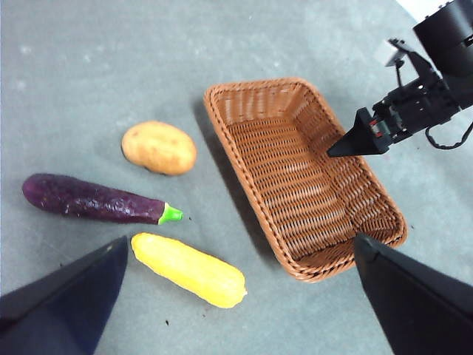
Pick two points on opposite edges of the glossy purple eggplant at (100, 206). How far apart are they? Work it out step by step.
Physical size ~ 3.7 cm
Endpoints: (98, 219), (105, 186)
Size in pixels = sqrt((105 - 98)**2 + (219 - 186)**2) = 34 px
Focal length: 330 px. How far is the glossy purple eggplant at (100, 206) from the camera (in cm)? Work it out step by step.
Distance = focal length * physical size / size in pixels = 330 * 3.7 / 34 = 35.9 cm
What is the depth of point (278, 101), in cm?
54.0
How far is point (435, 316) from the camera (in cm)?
8.7
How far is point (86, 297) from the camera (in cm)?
10.1
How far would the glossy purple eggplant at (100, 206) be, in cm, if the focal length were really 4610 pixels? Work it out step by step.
Distance = focal length * physical size / size in pixels = 4610 * 3.7 / 34 = 501.7 cm
